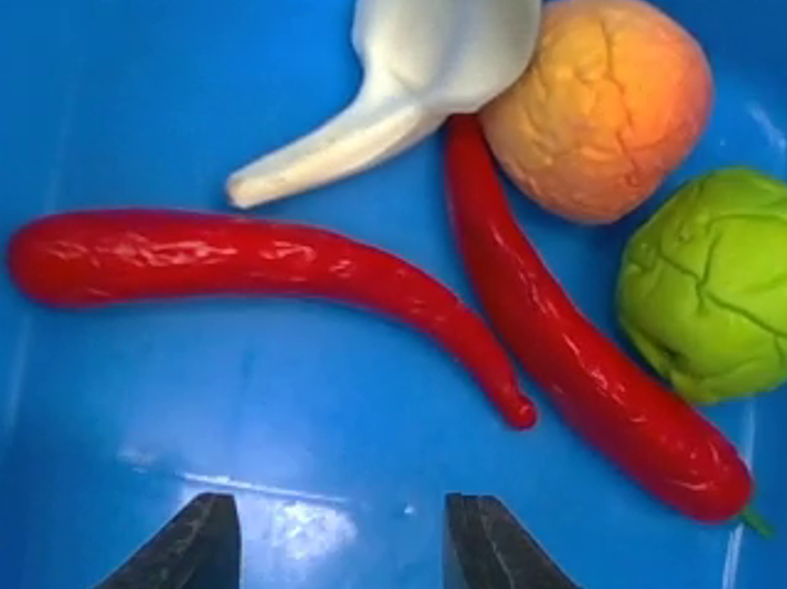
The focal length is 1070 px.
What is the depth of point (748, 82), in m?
0.37
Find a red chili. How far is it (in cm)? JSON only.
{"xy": [613, 402], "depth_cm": 32.2}
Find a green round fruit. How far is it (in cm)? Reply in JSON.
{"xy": [736, 279], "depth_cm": 30.1}
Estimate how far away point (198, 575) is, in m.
0.11
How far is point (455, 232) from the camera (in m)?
0.33
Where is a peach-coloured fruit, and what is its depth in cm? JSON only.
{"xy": [590, 124], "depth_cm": 29.6}
